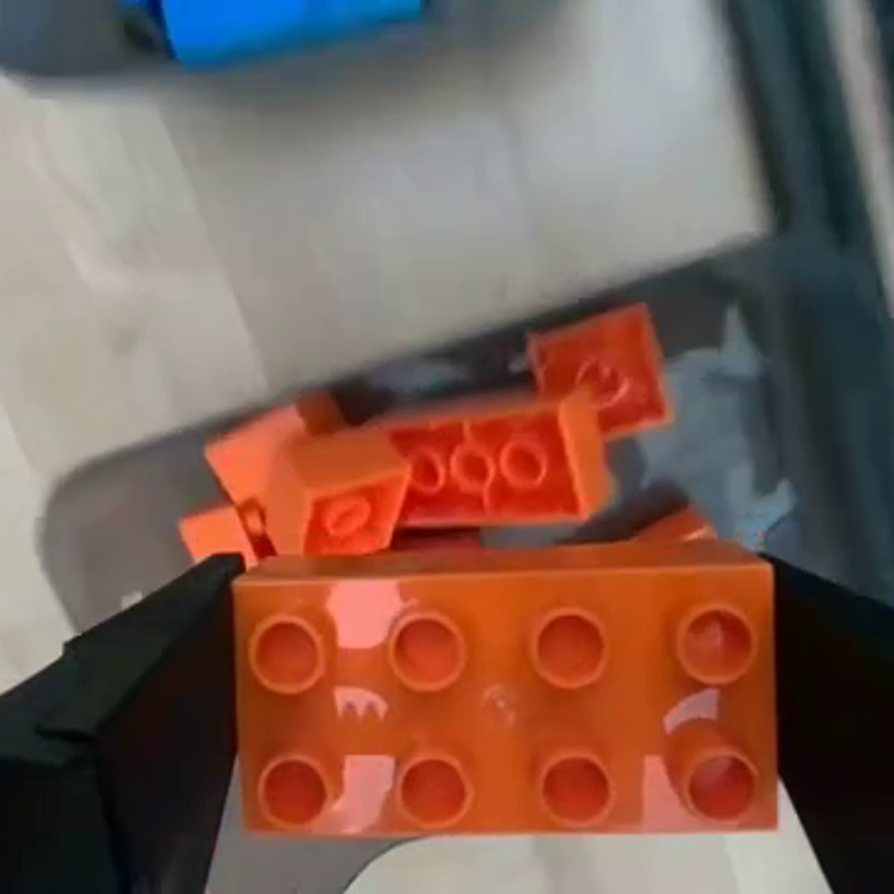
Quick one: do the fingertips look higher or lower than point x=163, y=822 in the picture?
higher
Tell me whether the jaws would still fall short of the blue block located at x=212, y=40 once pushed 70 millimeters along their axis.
yes
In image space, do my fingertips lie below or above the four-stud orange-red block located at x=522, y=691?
above
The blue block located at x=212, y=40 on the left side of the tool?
yes
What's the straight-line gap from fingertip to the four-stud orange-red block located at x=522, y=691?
about 0.8 inches
